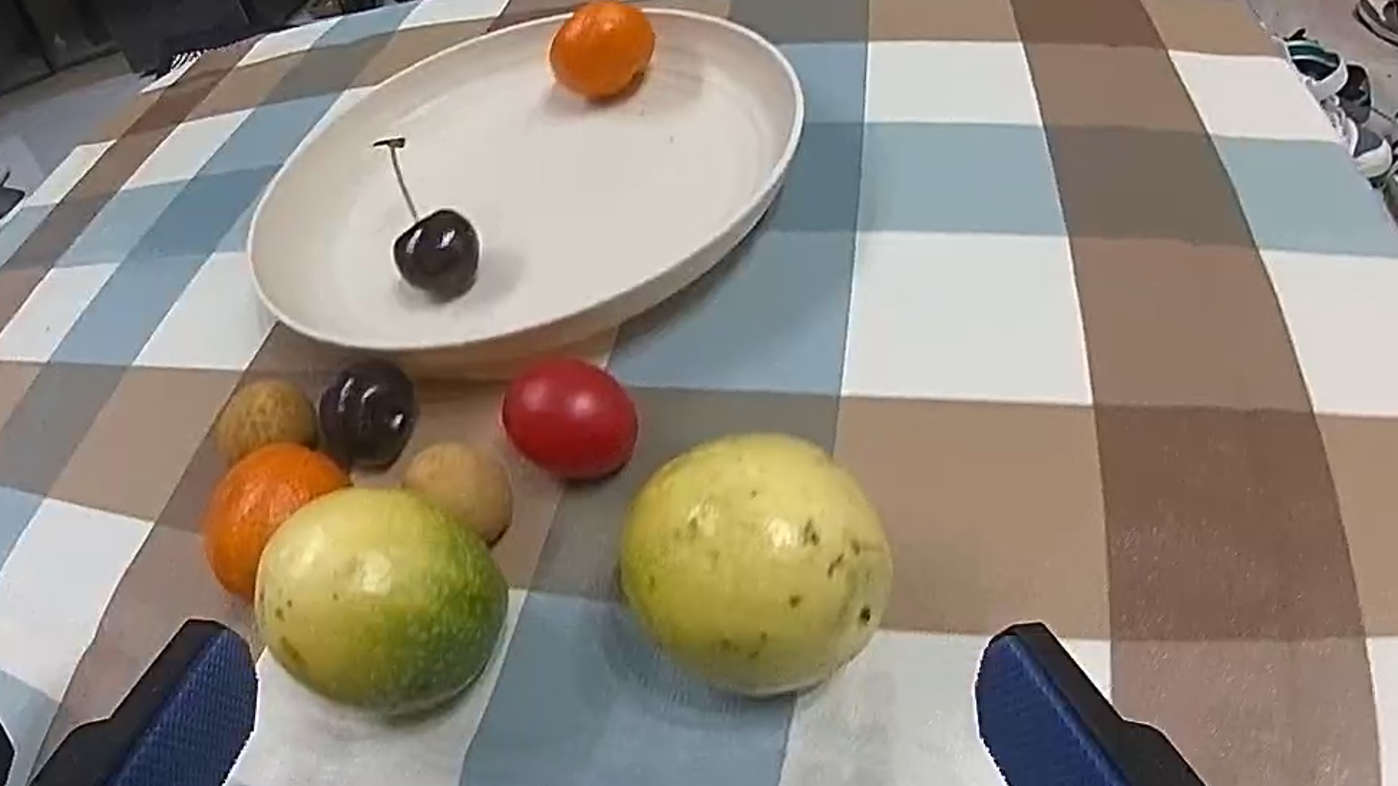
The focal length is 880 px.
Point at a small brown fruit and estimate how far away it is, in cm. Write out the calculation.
Position in the image: (459, 481)
Opposite edges: (419, 452), (511, 514)
Size in pixels = √((511 − 419)² + (514 − 452)²) = 111 px
True size ≈ 2.9 cm
Distance from the camera = focal length × true size ÷ size in pixels = 880 × 2.9 ÷ 111 = 23.0 cm
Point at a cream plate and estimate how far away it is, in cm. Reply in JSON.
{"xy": [602, 208], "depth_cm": 32.6}
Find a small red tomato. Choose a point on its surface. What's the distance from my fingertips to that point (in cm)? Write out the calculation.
Where the fingertips would meet: at (624, 633), depth ≈ 12.9 cm
Small red tomato: at (571, 415), depth ≈ 22.8 cm
Forward = object depth − fingertip depth = 22.8 − 12.9 = 9.9 cm
Right of the fingertips ≈ -1.3 cm
Down from the fingertips ≈ -3.0 cm
Total distance = √(forward² + right² + down²) = √(9.9² + (-1.3)² + (-3.0)²) = 10.4 cm
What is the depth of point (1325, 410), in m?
0.193
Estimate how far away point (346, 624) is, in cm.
17.6
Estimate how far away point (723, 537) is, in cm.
16.2
